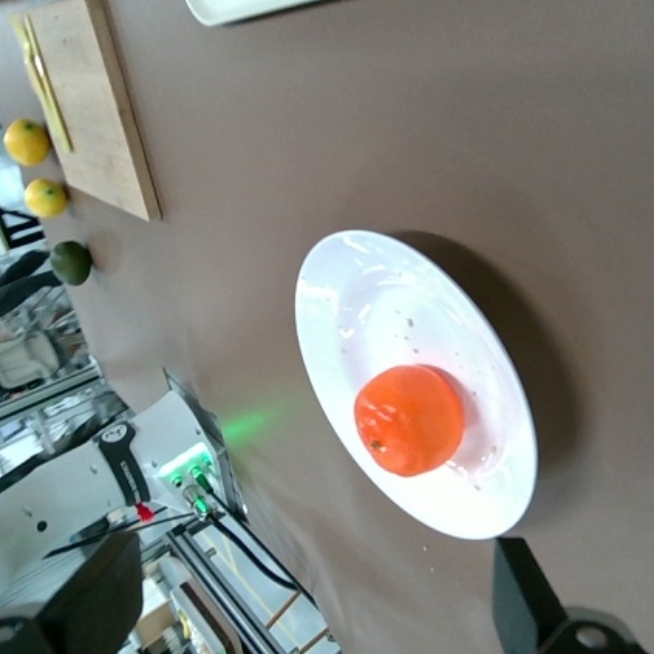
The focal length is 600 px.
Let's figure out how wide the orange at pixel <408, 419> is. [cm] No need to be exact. roughly 7 centimetres
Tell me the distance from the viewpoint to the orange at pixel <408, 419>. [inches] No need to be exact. Somewhere near 14 inches.
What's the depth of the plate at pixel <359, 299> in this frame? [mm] 418 millimetres or so.
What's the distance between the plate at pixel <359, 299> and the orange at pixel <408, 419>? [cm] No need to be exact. Best guess: 10 centimetres.
